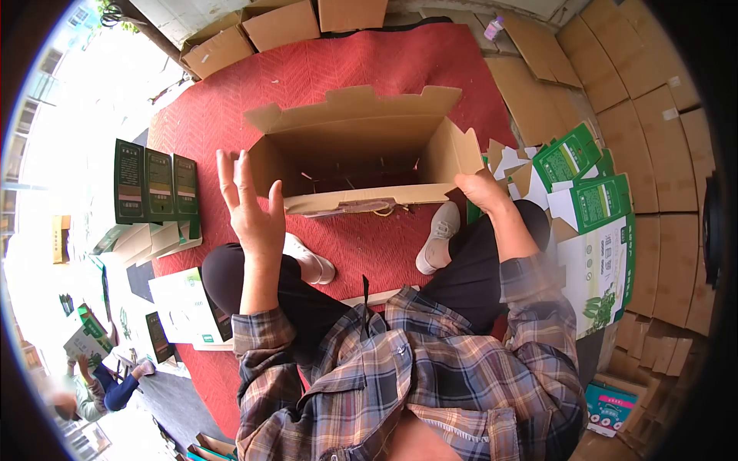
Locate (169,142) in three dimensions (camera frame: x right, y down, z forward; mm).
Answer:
(-913, -411, 779)

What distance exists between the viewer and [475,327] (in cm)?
39.1

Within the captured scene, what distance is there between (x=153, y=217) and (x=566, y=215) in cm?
120.2

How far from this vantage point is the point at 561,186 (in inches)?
18.75

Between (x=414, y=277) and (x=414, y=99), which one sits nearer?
(x=414, y=99)

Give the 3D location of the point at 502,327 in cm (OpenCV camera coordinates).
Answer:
(29.1, 20.6, 39.8)

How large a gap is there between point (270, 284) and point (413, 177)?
23.69 inches

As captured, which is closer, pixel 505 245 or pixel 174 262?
pixel 505 245

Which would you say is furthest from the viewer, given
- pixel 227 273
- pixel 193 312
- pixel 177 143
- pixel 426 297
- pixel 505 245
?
pixel 177 143

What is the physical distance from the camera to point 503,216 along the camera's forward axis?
0.31 meters

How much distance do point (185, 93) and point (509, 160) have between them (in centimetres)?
139.1

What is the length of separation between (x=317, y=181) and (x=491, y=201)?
56.6 centimetres

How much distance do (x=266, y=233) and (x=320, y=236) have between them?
1.593 ft

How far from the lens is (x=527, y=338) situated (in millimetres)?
227

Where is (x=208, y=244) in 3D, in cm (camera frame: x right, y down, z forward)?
(-58.5, 5.7, 75.8)

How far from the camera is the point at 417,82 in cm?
71.2

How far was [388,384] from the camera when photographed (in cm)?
22.3

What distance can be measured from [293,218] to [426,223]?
432mm

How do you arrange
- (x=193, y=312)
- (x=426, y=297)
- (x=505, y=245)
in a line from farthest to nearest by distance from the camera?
1. (x=193, y=312)
2. (x=426, y=297)
3. (x=505, y=245)

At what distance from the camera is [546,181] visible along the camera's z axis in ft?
1.62

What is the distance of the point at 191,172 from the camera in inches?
28.70

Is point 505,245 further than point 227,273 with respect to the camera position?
No

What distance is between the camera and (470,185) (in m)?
0.33
